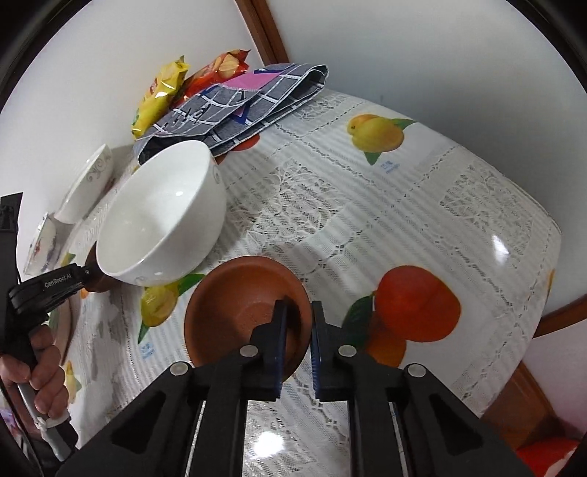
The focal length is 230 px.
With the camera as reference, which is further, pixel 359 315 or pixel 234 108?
pixel 234 108

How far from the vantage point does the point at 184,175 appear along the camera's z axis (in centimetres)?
16.8

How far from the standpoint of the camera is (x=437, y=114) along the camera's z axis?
26.0 cm

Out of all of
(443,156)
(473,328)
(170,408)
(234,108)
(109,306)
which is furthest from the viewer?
(234,108)

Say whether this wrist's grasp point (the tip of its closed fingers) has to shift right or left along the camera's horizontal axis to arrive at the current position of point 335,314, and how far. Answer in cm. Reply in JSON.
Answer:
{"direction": "right", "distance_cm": 2.0}

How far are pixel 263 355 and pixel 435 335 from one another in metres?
0.09

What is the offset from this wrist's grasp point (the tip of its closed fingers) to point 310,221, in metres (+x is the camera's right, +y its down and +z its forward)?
(0.007, -0.057, 0.028)

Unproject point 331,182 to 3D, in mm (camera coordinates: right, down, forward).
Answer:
(26, -53, 170)

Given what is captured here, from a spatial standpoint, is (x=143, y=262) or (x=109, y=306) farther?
(x=109, y=306)

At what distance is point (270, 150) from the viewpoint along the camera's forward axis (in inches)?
8.25

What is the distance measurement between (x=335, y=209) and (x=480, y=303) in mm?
116

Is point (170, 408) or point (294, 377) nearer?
point (170, 408)

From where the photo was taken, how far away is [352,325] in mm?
119

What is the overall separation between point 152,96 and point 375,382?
0.51 m

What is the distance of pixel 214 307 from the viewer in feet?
0.40

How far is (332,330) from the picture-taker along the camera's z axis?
0.303 ft

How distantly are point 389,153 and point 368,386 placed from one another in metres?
0.18

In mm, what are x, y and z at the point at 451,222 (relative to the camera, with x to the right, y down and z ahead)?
(104, -19, 128)

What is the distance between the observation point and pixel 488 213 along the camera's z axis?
122 millimetres

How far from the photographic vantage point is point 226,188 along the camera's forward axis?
20.0cm

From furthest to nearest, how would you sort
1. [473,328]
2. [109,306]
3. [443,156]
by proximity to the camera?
1. [109,306]
2. [443,156]
3. [473,328]

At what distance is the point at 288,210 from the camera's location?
0.17 metres

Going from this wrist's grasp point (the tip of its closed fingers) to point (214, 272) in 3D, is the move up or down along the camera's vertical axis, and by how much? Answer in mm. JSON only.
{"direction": "up", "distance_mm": 24}

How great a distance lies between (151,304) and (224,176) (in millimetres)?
140

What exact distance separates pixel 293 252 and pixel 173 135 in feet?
0.59

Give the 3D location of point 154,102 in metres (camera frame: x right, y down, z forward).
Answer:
(-0.268, -0.276, 0.291)

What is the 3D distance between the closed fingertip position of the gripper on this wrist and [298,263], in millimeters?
32
